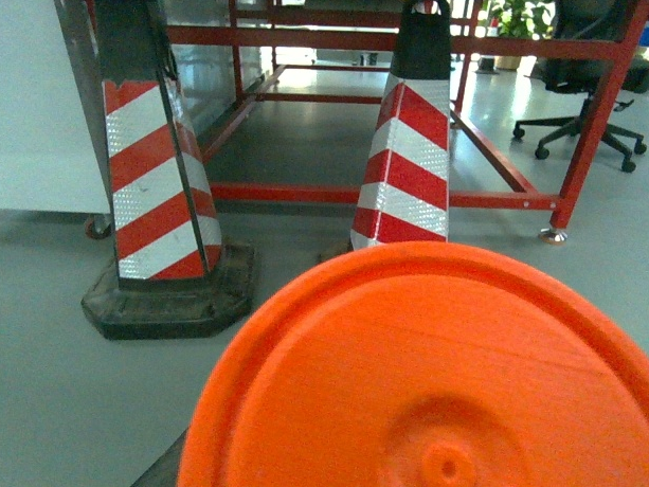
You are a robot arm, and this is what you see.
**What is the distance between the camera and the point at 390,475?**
6.8 cm

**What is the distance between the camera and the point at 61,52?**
100.2 cm

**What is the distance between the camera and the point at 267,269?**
116.4 cm

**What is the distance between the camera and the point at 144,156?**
82.2 cm

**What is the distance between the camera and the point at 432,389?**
7.1 cm

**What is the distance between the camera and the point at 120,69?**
75.9 cm

